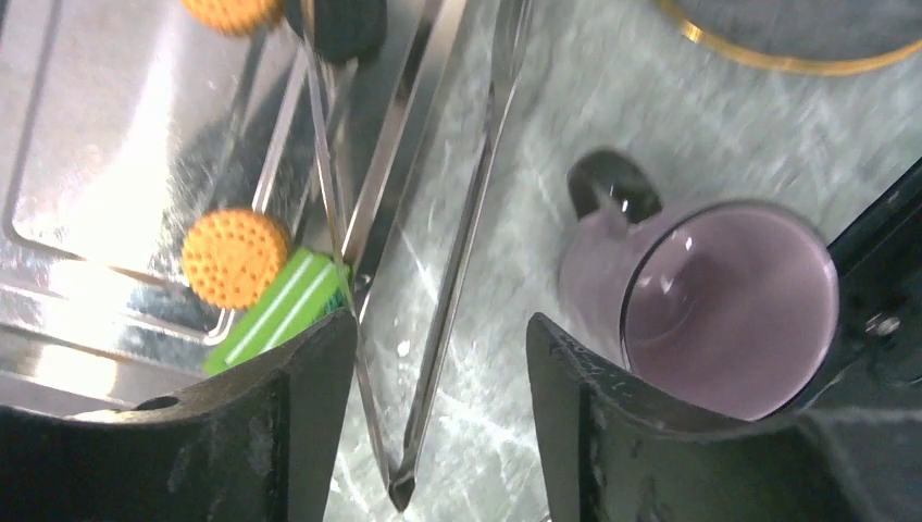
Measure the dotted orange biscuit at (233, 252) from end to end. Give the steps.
Real size ≈ 5.0 cm
Endpoints: (199, 296), (263, 215)
Size in pixels = sqrt((263 - 199)^2 + (296 - 215)^2) = 103 px
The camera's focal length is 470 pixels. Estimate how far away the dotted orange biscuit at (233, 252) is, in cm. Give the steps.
Distance = focal length * real size / size in pixels = 470 * 5.0 / 103 = 22.8 cm
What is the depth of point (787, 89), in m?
0.25
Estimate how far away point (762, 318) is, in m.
0.21
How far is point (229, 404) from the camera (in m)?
0.07
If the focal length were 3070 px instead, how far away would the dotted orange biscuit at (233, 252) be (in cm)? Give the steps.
Distance = focal length * real size / size in pixels = 3070 * 5.0 / 103 = 149.0 cm
